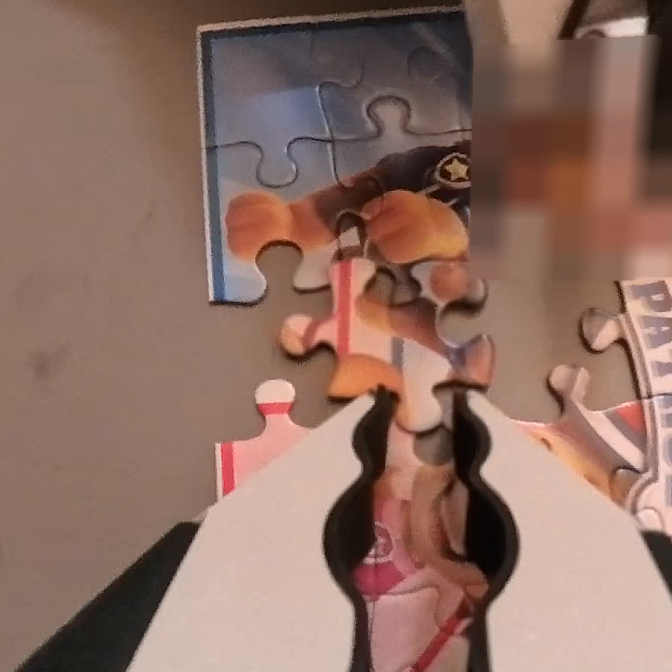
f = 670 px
Operator: What depth would a depth sensor at the camera report for the point at <179, 570>? Give it in inches. Digits only.
Robot: 3.4
Operator: What depth would a depth sensor at the camera report for the point at <10, 290>? Give it in inches. Digits only.
Robot: 7.1
Operator: What depth would a depth sensor at the camera report for the point at <23, 502>? Give it in inches. Digits only.
Robot: 6.2
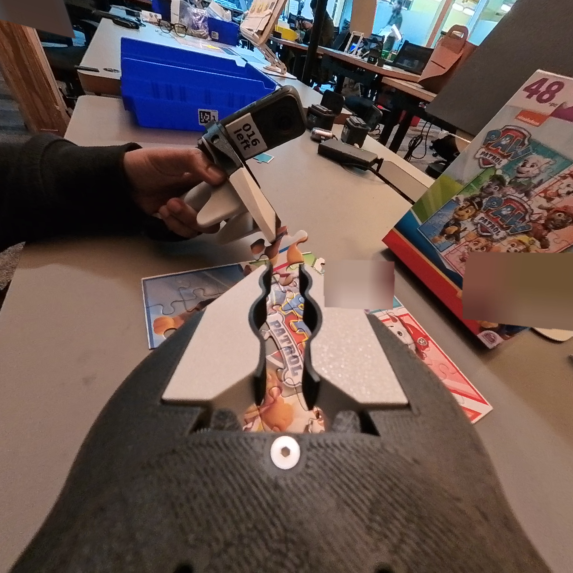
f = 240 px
Operator: What depth would a depth sensor at the camera report for the point at <272, 56>? Give it in inches. Digits only.
Robot: 41.4
Operator: What depth would a depth sensor at the camera report for the point at <82, 432>? Give it in inches. Digits only.
Robot: 6.0
Operator: What depth would a depth sensor at the camera report for the point at <326, 217>? Give it in inches. Digits only.
Robot: 15.2
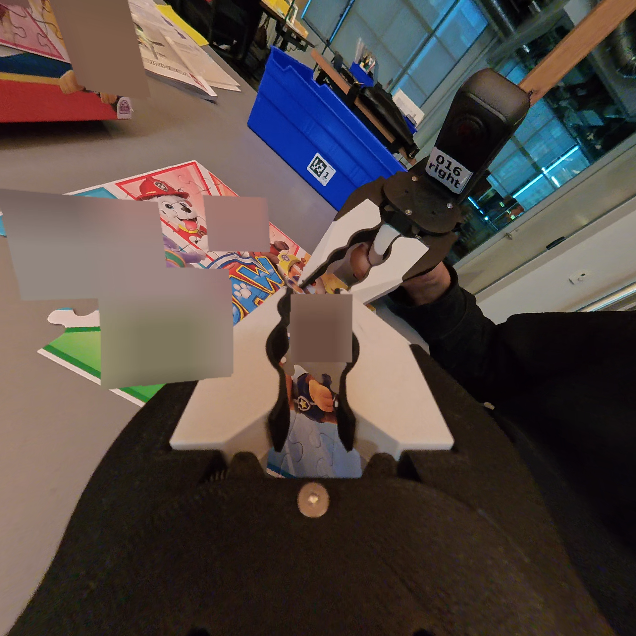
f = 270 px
Operator: What depth would a depth sensor at the camera report for the point at <356, 92>? Give it in inches. Digits only.
Robot: 52.1
Operator: What depth would a depth sensor at the camera report for the point at <538, 130>? Give it in inches. Digits only.
Robot: 187.0
Operator: What depth would a depth sensor at the camera report for the point at <348, 571>? Give it in inches. Digits only.
Robot: 1.6
